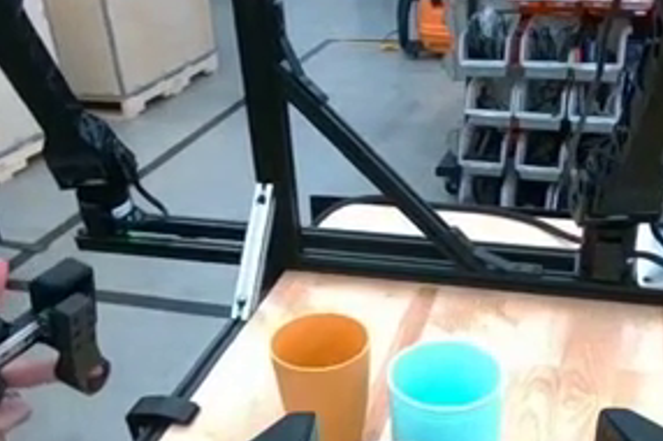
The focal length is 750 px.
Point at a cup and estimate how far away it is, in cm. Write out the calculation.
Position in the image: (321, 342)
Endpoints: (279, 387), (367, 387)
Span in pixels = 367 - 279 = 88 px
Real span: about 6.6 cm
Depth = focal length * real span / span in pixels = 750 * 6.6 / 88 = 56.2 cm
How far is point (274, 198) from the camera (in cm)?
81.9
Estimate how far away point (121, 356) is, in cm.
224.4
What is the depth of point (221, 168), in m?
3.398
